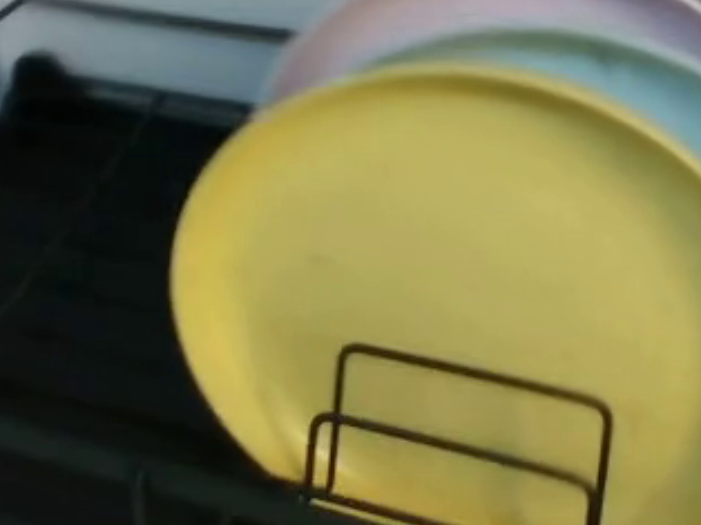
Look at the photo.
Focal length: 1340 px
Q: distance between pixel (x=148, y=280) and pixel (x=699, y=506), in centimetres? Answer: roughly 22.1 cm
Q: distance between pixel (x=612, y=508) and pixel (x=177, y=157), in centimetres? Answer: roughly 24.6 cm
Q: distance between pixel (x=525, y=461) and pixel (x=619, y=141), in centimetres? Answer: roughly 11.5 cm
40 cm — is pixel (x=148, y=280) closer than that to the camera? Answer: no
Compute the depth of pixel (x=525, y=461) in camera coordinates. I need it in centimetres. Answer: roughly 44.0 cm
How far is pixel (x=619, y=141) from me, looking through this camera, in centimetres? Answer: roughly 38.4 cm
